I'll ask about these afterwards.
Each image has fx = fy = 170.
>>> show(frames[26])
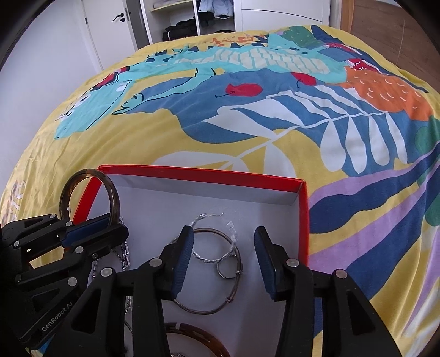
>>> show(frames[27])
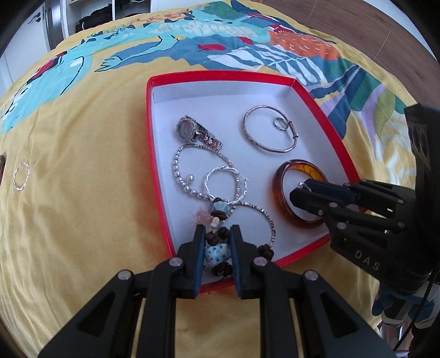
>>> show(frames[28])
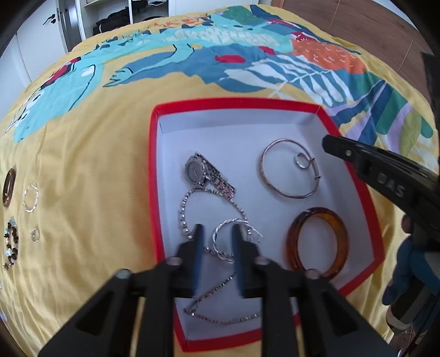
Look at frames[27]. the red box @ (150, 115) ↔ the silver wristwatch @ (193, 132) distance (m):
0.05
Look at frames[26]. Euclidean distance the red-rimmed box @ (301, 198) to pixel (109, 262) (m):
0.18
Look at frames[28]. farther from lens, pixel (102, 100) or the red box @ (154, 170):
pixel (102, 100)
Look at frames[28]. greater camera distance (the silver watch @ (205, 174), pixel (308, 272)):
silver watch @ (205, 174)
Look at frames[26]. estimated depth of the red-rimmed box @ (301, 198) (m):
0.11
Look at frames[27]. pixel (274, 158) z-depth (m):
0.17
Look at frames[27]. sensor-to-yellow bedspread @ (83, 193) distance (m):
0.12
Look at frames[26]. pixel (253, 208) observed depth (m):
0.14
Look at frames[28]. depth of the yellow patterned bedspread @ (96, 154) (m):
0.16
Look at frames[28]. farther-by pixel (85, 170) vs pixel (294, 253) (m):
0.02
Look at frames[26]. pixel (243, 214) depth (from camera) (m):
0.14
